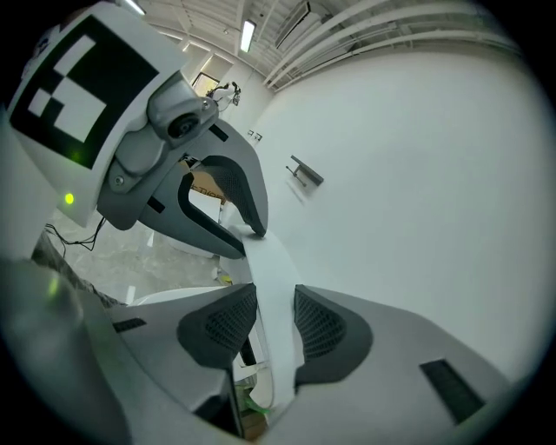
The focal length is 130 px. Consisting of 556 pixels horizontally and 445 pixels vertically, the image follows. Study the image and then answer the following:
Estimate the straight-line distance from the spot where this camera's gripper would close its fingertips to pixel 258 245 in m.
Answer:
0.038

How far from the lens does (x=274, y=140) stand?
4.910 ft

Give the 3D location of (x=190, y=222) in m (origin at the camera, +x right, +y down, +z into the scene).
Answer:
(-0.063, 0.002, 0.087)

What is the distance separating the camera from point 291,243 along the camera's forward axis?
70.7 centimetres

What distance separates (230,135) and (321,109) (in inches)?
52.28

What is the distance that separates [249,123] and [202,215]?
4.632 metres

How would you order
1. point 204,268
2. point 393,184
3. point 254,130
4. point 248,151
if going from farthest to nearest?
point 254,130
point 204,268
point 393,184
point 248,151

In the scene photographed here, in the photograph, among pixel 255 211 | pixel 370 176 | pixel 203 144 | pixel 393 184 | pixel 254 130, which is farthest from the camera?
pixel 254 130

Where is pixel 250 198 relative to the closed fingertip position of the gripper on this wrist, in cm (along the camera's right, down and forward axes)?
(-1.6, -7.3, 0.9)

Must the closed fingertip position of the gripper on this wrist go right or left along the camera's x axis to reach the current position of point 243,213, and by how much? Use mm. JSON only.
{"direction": "left", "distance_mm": 27}

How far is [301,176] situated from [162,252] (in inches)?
48.49

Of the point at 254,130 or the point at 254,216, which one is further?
the point at 254,130

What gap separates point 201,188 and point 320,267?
1.115m

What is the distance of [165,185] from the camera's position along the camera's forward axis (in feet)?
0.233

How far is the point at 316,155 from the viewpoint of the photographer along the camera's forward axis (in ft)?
2.605

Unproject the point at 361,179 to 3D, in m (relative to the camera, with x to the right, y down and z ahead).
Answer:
(0.373, -0.181, 0.504)

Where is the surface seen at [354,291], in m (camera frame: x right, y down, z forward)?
(0.268, 0.245, 0.385)

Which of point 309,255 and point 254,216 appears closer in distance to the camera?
point 254,216

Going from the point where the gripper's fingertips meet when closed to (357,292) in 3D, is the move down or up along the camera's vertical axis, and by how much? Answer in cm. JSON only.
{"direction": "down", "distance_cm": 19.2}

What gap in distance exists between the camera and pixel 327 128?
31.48 inches

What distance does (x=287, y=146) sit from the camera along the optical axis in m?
1.155

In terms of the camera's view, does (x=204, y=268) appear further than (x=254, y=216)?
Yes

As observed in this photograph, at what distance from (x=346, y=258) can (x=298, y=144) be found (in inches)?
38.35

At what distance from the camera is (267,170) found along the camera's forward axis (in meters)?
1.314

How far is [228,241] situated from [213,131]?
0.291 feet

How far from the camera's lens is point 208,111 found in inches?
2.67

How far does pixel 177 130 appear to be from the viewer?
0.056 m
